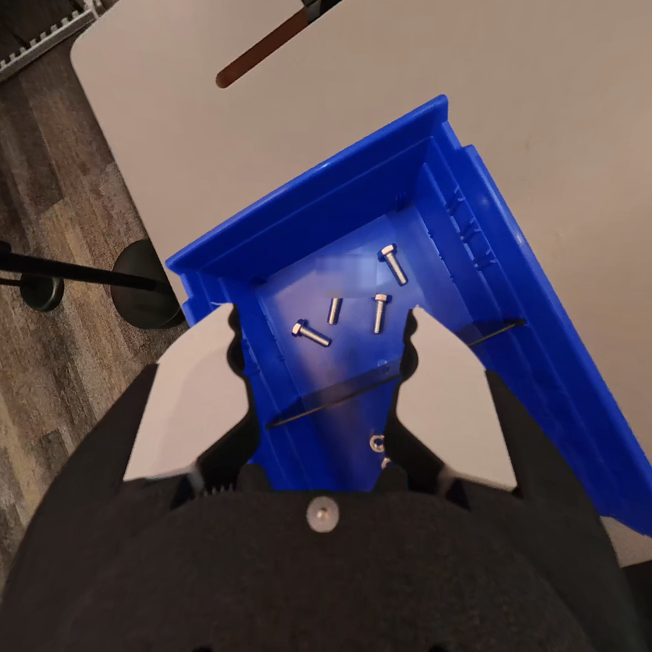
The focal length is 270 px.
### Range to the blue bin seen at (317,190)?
Approximately 192 mm.

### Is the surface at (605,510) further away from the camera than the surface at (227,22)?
No.

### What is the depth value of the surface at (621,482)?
Approximately 160 mm.

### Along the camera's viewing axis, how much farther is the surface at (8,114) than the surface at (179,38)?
Approximately 1050 mm.

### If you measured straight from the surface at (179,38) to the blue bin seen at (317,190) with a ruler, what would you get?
Approximately 307 mm.

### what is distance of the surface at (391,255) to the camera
Approximately 252 mm.

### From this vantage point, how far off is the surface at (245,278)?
Approximately 271 mm.

